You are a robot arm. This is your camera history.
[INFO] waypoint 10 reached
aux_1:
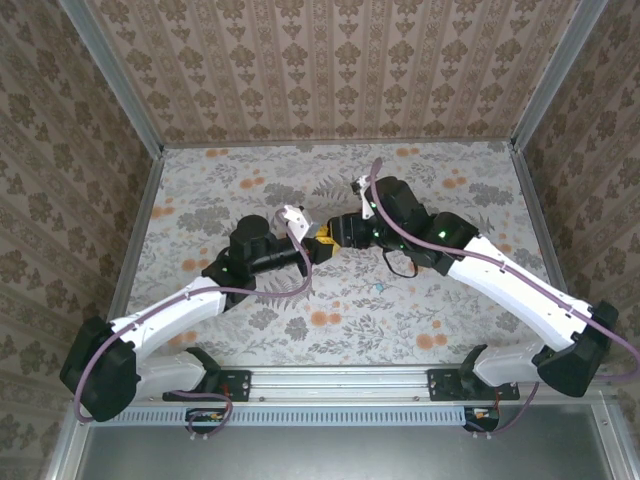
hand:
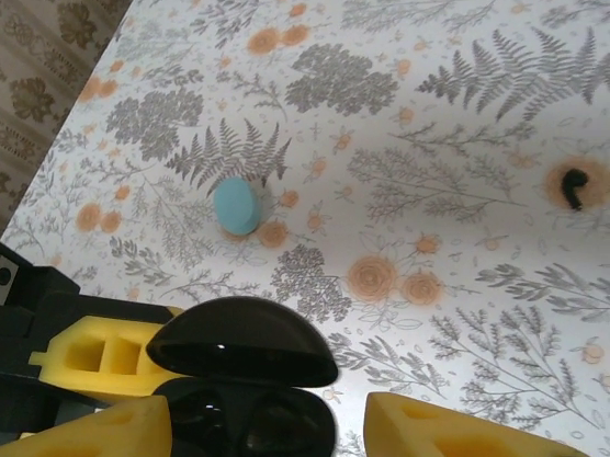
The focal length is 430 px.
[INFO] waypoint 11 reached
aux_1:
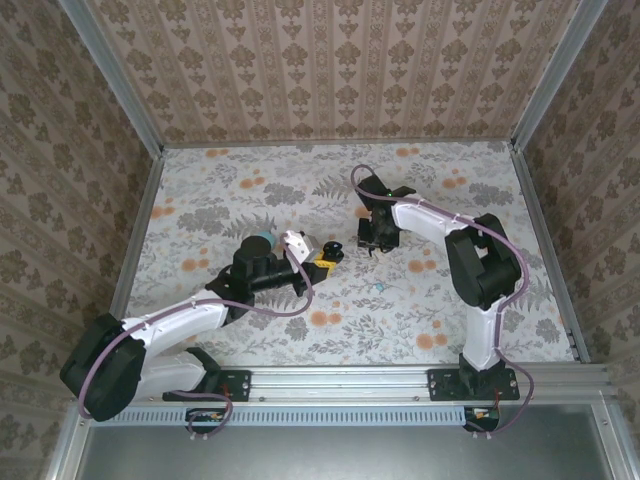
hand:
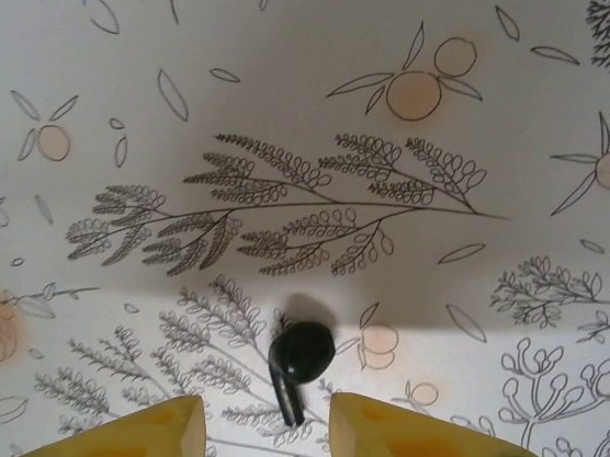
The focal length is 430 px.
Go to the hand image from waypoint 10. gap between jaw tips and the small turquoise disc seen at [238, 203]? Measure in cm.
Distance from the claw tips to the small turquoise disc seen at [238, 203] is estimated at 33.8 cm.
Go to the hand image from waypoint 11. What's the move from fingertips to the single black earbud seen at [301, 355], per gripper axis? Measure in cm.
Using the gripper's own axes, the move from the fingertips to the single black earbud seen at [301, 355] is 0.9 cm to the right, 0.3 cm up and 1.6 cm forward.
